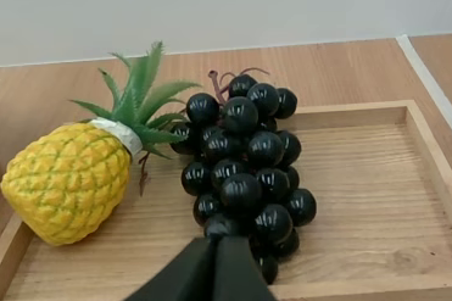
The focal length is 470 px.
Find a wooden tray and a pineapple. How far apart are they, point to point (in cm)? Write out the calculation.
Wooden tray: at (396, 247), depth ≈ 25.9 cm
Pineapple: at (66, 180), depth ≈ 24.4 cm
Gap across the image ≈ 17.9 cm
Depth gap = 25.9 - 24.4 = 1.5 cm
Straight-line distance = √(gap across the image² + depth gap²) = √(17.9² + 1.5²) = 18.0 cm
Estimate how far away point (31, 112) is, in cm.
40.8
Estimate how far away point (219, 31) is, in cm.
47.1
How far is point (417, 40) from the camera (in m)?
0.48
